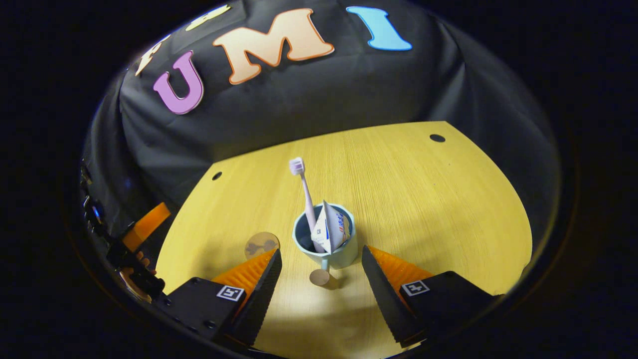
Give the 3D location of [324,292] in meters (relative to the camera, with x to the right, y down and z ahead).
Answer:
(0.008, 0.190, 0.192)

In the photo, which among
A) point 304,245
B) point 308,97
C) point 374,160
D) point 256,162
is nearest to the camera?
point 304,245

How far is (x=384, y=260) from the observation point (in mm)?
109

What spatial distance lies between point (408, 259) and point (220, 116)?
28.54 inches

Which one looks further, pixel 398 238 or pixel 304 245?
pixel 398 238

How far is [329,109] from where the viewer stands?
49.5 cm

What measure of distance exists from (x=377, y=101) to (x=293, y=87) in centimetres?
28.8

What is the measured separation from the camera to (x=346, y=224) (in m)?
0.151

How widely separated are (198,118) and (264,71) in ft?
1.136

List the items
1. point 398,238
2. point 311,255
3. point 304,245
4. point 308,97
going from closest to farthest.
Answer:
point 311,255 < point 304,245 < point 398,238 < point 308,97

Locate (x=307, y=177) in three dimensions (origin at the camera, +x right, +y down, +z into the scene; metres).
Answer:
(-0.030, -0.017, 0.416)

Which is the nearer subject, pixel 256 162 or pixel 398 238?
pixel 398 238

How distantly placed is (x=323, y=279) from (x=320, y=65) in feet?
1.861

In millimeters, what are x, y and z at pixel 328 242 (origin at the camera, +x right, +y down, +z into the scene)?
(7, 55, 124)

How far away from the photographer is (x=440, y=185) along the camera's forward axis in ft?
0.897

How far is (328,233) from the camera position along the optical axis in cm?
12.7

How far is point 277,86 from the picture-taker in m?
0.413

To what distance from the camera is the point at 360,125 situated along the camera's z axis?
542mm

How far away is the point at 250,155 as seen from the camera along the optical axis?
0.643 m

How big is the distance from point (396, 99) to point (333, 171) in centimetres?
38.0

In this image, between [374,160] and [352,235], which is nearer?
[352,235]

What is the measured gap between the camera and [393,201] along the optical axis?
28.8 centimetres

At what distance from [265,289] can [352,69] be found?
58.2 centimetres
